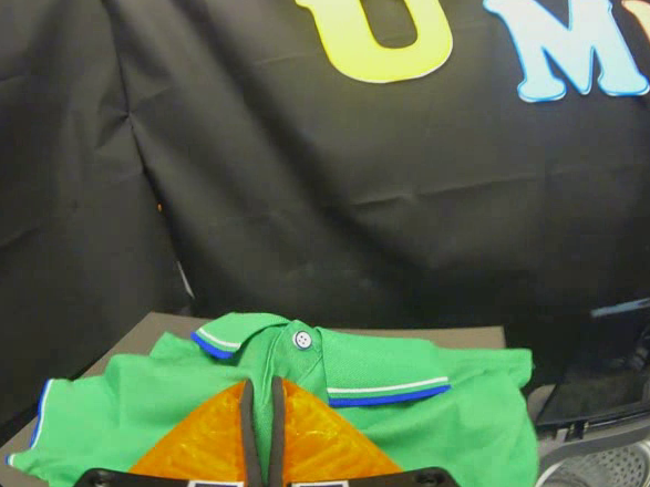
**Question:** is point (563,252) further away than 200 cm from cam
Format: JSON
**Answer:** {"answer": false}

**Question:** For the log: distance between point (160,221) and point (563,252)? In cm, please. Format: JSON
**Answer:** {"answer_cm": 96.4}

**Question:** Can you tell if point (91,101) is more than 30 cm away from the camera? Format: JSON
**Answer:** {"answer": true}

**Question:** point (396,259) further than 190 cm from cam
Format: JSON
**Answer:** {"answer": false}

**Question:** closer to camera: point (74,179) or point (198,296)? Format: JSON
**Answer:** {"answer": "point (74,179)"}

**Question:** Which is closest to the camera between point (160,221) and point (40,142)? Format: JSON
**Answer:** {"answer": "point (40,142)"}

